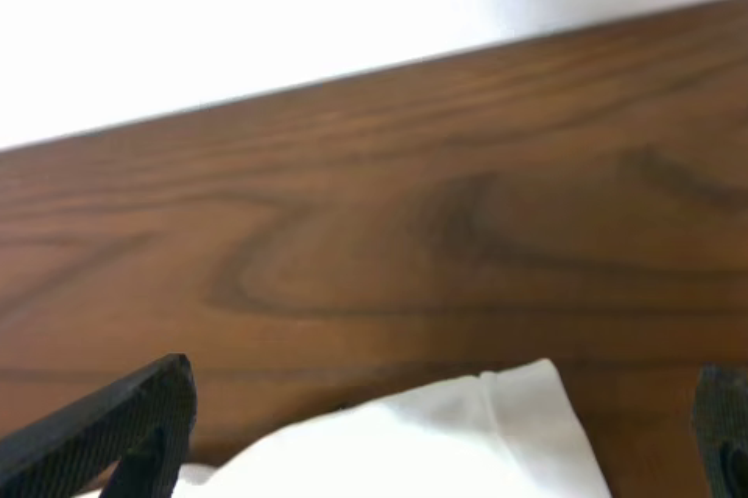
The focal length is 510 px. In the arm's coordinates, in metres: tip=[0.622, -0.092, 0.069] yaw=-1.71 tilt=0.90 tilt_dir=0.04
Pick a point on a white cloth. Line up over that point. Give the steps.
White cloth: pixel (469, 436)
Spot straight below the gripper: (488, 424)
Gap right in the image ≈ -0.006 m
Gap up in the image ≈ -0.004 m
Image right, in the arm's axes = (cos(yaw), sin(yaw)) = (cos(-1.71), sin(-1.71)) = (-0.139, -0.990)
Image up, in the arm's axes = (-sin(yaw), cos(yaw)) = (0.990, -0.139)
Move = gap right * image right + gap up * image up = -0.006 * (-0.139, -0.990) + (-0.004) * (0.990, -0.139) = (-0.003, 0.006) m
Target = tip + move = (0.622, -0.092) + (-0.003, 0.006) = (0.619, -0.086) m
Distance to move = sqrt((-0.003)^2 + 0.006^2) = 0.007 m
Lined up before the move (within 0.02 m)? 0.007 < 0.02, so yes
